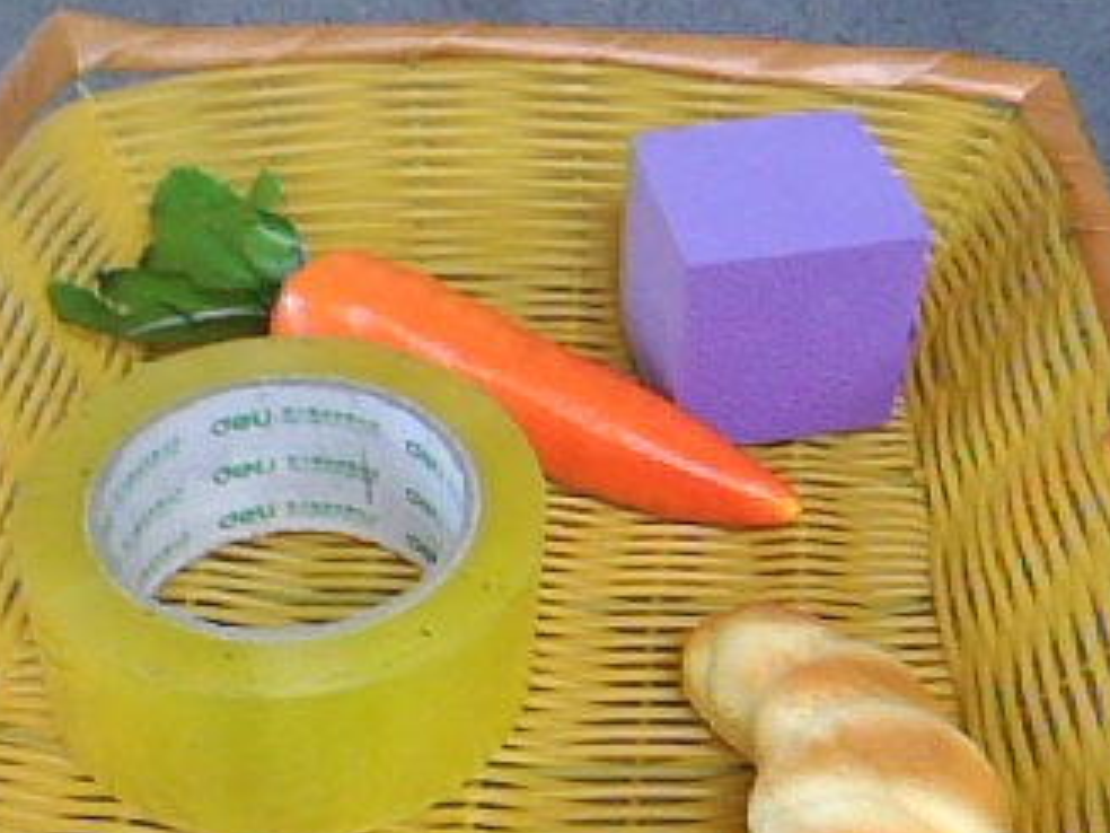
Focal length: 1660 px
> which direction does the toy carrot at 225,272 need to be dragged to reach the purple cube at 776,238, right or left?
Right
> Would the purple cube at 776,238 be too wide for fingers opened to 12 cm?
No
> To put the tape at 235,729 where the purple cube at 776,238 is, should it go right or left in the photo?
Right
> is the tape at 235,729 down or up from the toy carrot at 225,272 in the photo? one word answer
Down
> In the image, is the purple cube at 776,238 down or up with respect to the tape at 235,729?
Up
